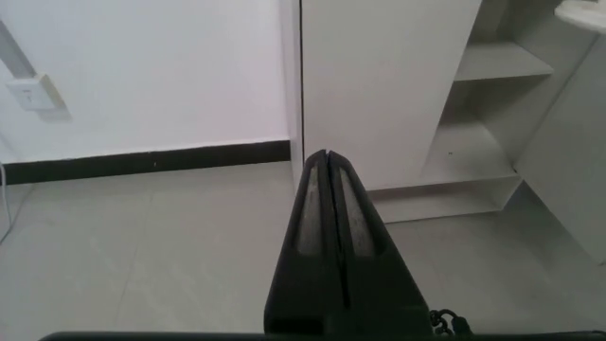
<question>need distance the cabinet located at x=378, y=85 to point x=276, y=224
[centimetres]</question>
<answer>39.2</answer>
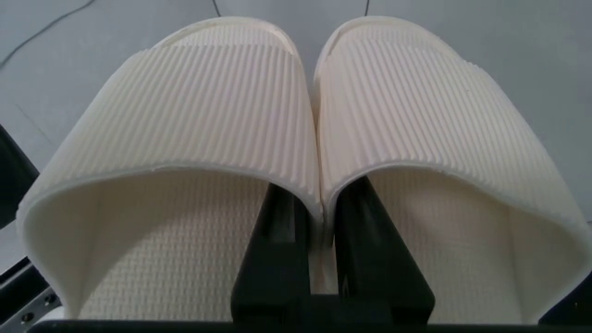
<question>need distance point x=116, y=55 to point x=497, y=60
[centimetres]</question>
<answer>98.2</answer>
